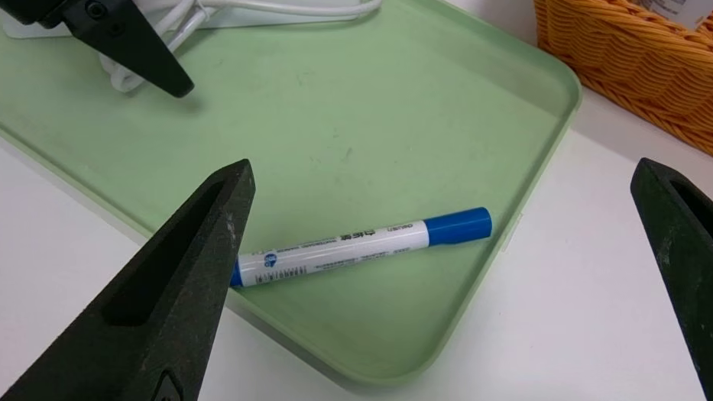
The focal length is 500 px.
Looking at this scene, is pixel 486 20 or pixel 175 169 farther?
pixel 486 20

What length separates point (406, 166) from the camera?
1.010ft

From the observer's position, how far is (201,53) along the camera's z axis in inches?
13.71

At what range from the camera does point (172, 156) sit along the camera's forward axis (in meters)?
0.305

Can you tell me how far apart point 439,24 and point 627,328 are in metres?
0.252

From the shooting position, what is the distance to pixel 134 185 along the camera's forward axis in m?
0.293

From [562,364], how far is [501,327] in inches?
1.42

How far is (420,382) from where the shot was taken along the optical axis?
244 mm

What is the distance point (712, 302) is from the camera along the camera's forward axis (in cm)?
7.9

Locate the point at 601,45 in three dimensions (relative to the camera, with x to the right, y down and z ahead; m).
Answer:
(0.160, -0.101, 0.308)

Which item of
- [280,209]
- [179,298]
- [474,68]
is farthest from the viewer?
[474,68]

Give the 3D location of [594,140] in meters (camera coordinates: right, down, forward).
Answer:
(0.166, -0.042, 0.330)

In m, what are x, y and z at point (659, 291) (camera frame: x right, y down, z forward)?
(0.177, 0.053, 0.274)

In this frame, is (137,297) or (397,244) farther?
(397,244)

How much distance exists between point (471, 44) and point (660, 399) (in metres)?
0.263

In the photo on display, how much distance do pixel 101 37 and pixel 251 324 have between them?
0.490 feet

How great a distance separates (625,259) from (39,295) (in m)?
0.319

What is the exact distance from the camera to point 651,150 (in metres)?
0.328

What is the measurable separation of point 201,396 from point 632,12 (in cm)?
30.5

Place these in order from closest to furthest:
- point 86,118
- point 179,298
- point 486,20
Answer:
1. point 179,298
2. point 86,118
3. point 486,20

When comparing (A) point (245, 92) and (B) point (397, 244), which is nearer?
(B) point (397, 244)

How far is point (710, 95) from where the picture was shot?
285 mm

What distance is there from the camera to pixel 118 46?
9.18 inches
